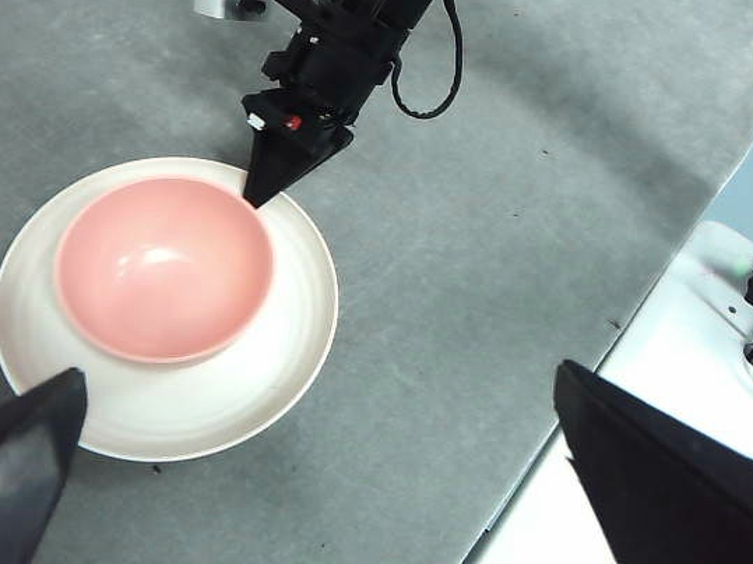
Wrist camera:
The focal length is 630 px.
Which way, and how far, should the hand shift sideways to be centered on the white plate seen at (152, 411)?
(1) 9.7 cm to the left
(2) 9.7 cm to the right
(1)
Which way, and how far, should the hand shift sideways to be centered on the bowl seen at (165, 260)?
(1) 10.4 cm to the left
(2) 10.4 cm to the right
(1)
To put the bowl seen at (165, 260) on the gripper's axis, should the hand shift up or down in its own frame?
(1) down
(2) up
(1)
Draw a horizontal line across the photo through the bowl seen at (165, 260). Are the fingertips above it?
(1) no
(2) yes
(1)
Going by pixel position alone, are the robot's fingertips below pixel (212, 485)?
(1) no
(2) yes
(1)
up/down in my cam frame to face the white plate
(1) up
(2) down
(2)
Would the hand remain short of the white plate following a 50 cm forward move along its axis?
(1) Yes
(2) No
(2)
